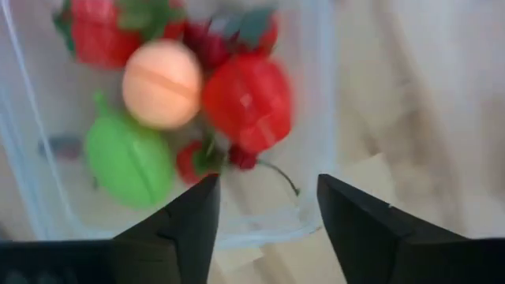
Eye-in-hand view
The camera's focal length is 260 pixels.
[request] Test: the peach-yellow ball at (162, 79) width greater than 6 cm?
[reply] No.
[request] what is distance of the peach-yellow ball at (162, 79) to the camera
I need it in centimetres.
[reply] 14.2
